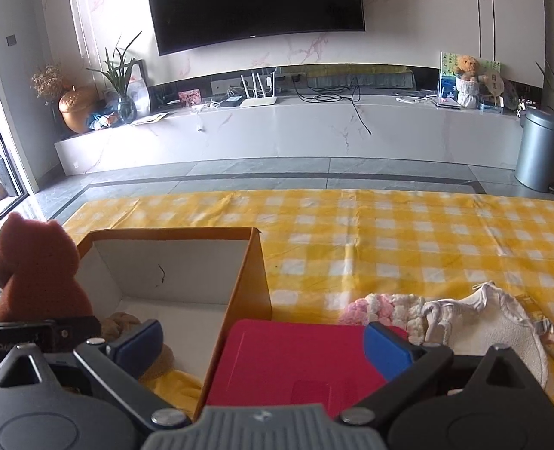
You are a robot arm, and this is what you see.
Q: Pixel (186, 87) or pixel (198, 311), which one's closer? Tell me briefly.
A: Closer: pixel (198, 311)
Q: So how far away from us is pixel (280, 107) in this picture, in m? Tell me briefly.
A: 1.62 metres, roughly.
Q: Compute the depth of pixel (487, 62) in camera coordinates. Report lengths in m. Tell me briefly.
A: Approximately 1.39 metres.
